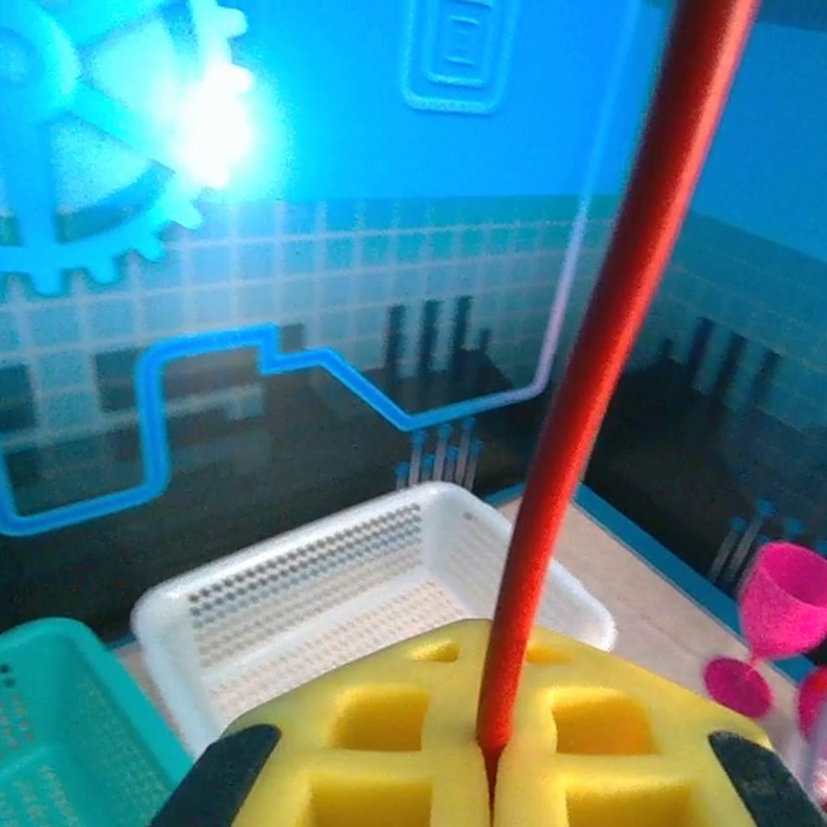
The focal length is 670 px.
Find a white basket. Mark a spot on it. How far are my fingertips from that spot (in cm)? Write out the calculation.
Where the fingertips would meet: at (491, 658), depth ≈ 9.3 cm
White basket: at (404, 564), depth ≈ 73.5 cm
Forward = object depth - fingertip depth = 73.5 - 9.3 = 64.2 cm
Right of the fingertips ≈ -8.7 cm
Down from the fingertips ≈ 13.2 cm
Straight-line distance = √(forward² + right² + down²) = √(64.2² + (-8.7)² + 13.2²) = 66.1 cm
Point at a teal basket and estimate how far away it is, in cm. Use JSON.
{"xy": [47, 736], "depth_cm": 52.1}
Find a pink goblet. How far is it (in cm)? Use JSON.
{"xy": [795, 598], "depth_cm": 58.0}
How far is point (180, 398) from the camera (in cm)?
56.2
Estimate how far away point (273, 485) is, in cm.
67.1
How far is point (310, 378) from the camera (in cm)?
63.6
